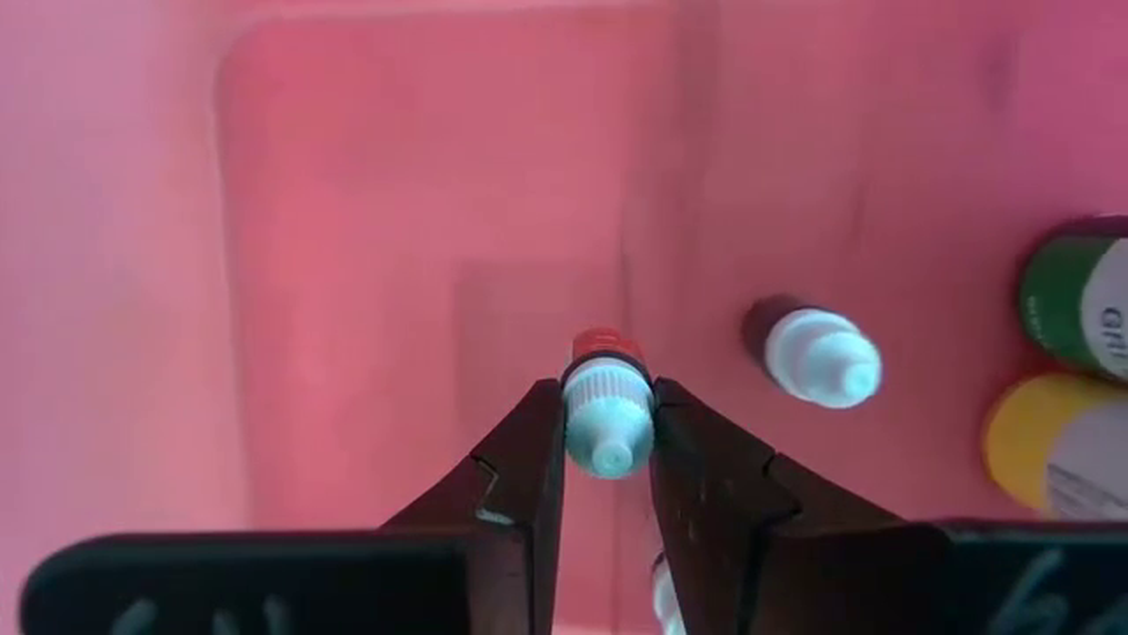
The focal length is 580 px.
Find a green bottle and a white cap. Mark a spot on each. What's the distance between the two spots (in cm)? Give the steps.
Green bottle: pixel (1076, 302), depth ≈ 11.4 cm
White cap: pixel (605, 424), depth ≈ 9.1 cm
Difference across the image ≈ 9.8 cm
Depth difference = 11.4 - 9.1 = 2.3 cm
Total distance = √(difference across the image² + depth difference²) = √(9.8² + 2.3²) = 10.1 cm
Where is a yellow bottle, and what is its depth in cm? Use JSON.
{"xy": [1049, 440], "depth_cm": 12.0}
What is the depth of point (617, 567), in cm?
15.8
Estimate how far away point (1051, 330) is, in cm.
12.2
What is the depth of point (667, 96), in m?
0.139
